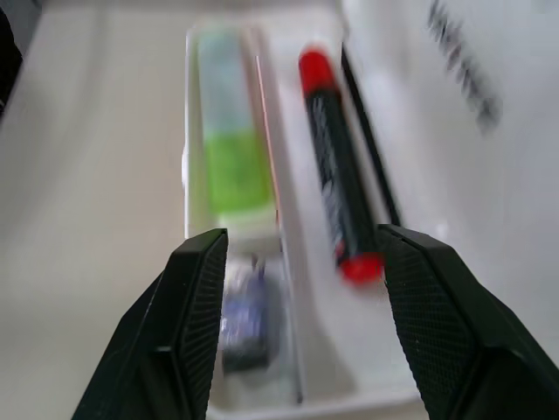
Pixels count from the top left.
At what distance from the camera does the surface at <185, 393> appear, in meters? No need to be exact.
0.06 meters
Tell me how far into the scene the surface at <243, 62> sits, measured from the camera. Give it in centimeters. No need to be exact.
19 centimeters
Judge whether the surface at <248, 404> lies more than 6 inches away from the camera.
Nope
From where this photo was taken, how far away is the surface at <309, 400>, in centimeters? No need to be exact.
12 centimeters
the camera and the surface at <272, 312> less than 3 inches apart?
Nope
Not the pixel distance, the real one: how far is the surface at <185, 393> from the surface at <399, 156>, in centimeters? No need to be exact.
14 centimeters
